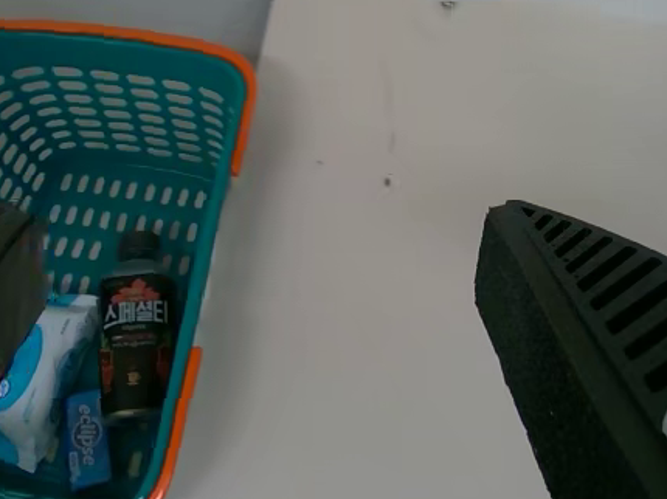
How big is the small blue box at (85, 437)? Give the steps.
True span ~ 7.4 cm
Endpoints: (80, 392), (91, 485)
Span in pixels = sqrt((91 - 80)**2 + (485 - 392)**2) = 94 px
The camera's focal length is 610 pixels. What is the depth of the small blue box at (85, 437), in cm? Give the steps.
Depth = focal length * true span / span in pixels = 610 * 7.4 / 94 = 48.0 cm
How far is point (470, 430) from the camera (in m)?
0.41
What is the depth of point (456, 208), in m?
0.49
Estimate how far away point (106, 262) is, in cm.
60.7
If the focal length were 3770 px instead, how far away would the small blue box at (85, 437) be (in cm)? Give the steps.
Depth = focal length * true span / span in pixels = 3770 * 7.4 / 94 = 296.8 cm
